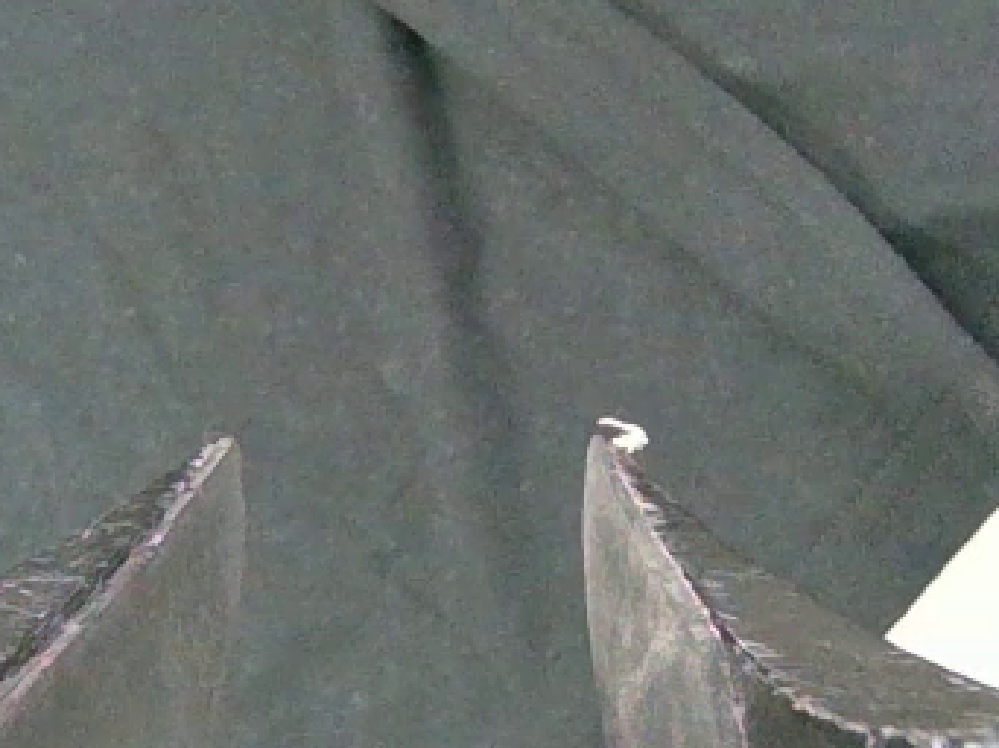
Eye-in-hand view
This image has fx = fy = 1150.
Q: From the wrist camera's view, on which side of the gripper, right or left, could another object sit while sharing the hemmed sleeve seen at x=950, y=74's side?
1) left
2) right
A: 2
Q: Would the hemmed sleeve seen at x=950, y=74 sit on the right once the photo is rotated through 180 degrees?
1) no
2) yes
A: 1
